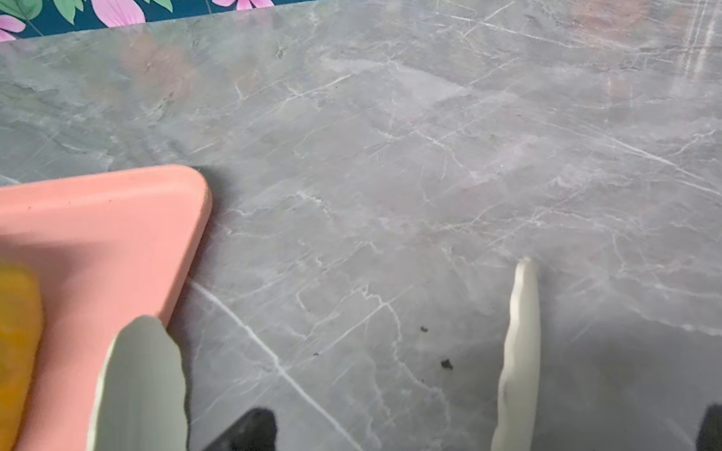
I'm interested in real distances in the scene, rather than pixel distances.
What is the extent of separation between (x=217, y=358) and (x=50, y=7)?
17.13 inches

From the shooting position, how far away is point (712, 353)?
0.148 meters

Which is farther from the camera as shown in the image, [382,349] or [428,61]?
[428,61]

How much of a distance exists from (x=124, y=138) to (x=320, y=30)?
161 millimetres

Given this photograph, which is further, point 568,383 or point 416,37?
point 416,37

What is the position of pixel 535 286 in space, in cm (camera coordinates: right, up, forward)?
(8.0, -2.7, 18.7)

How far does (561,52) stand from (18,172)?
14.58 inches

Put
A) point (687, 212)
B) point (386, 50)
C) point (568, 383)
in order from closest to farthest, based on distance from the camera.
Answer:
point (568, 383), point (687, 212), point (386, 50)

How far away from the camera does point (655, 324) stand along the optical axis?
0.162 meters

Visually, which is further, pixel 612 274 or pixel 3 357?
pixel 3 357

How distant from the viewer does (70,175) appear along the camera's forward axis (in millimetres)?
334

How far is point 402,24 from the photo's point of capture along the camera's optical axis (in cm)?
35.7

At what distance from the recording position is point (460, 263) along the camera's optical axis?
208 millimetres

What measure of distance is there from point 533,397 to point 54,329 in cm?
22.1

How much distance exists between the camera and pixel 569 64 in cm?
27.5

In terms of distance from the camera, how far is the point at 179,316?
240 millimetres

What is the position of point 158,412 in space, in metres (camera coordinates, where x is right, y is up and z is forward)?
(-0.071, -0.065, 0.199)

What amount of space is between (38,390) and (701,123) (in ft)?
1.148

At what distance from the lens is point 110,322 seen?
246 millimetres

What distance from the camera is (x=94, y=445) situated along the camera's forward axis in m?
0.176

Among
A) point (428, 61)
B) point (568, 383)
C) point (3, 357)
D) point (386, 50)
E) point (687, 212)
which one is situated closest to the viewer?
point (568, 383)

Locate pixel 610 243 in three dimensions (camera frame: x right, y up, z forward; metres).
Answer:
(0.120, -0.009, 0.188)

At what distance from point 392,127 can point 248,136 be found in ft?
0.318
